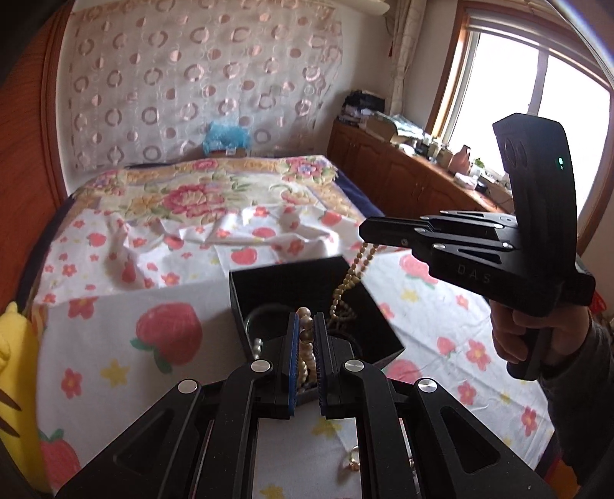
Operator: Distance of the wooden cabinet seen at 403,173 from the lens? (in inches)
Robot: 56.4 in
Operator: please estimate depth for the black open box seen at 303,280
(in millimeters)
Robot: 257 mm
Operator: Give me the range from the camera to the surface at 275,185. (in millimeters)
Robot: 1093 mm
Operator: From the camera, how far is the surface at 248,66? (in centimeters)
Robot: 131.2 cm
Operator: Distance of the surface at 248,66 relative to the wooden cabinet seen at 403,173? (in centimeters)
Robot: 143.2 cm
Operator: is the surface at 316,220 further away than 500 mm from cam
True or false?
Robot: True
